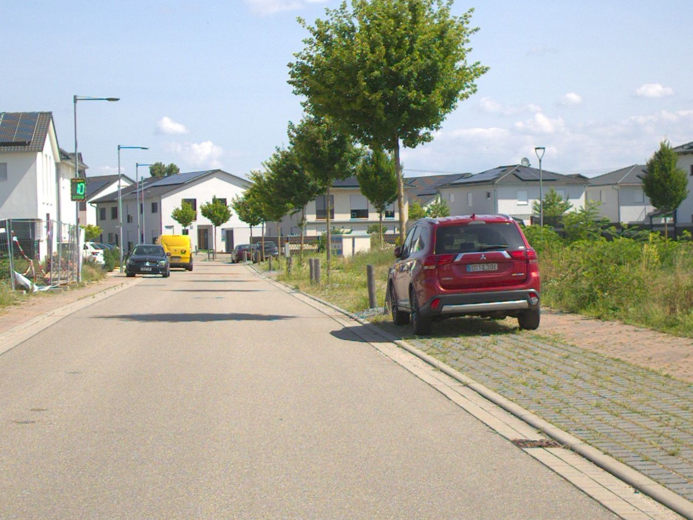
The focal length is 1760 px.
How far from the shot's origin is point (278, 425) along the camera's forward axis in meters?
14.0

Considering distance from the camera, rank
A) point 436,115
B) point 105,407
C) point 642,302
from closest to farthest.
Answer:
point 105,407
point 642,302
point 436,115

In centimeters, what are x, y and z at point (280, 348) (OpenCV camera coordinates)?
(-87, 116, 2321)

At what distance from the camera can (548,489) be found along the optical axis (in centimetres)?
1062

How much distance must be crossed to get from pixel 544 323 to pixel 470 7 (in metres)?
8.18

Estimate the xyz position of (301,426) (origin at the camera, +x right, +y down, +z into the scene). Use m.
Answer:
(-0.36, 1.32, 14.03)

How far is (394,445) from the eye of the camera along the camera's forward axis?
12725mm

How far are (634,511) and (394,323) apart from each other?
18234 millimetres

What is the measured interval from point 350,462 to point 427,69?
62.6 ft

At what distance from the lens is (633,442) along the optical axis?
1264 cm

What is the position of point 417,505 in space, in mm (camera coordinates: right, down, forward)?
(402, 1375, 9932)

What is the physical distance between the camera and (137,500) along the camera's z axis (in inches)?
395

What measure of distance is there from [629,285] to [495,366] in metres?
10.0

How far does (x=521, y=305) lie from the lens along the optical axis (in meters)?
24.3

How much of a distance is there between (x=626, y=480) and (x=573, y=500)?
975 millimetres

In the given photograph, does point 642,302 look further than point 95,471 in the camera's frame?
Yes

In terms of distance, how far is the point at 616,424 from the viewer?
13707mm

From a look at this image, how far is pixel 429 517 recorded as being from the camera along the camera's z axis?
9371 millimetres

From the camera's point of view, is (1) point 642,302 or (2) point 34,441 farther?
(1) point 642,302

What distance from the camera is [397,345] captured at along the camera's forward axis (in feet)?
77.4

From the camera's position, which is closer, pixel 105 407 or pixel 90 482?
pixel 90 482

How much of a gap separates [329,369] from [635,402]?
5106 millimetres

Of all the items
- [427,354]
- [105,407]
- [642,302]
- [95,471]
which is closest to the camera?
[95,471]
